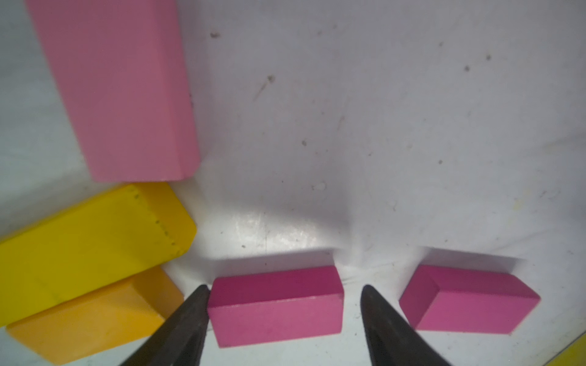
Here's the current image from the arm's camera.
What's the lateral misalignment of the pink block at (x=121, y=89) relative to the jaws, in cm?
4.3 centimetres to the left
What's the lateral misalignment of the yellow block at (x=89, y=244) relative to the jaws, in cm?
7.1 centimetres to the left
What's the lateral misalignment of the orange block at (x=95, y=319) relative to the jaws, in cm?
8.1 centimetres to the left
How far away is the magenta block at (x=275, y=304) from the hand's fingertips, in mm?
9 millimetres
